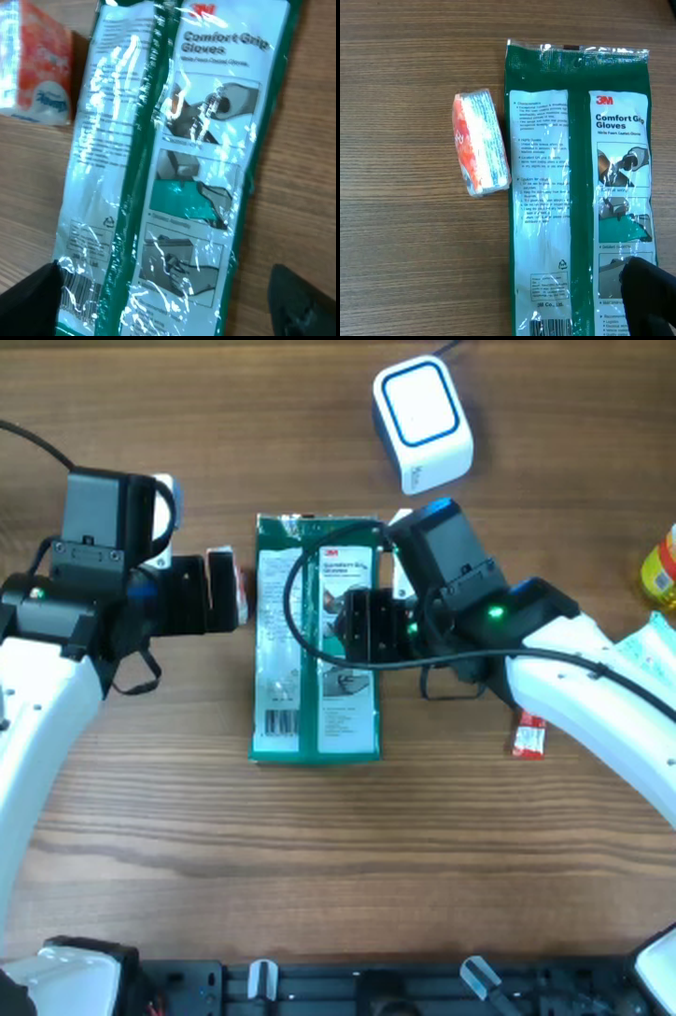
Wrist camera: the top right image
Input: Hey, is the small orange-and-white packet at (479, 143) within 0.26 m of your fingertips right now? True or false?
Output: True
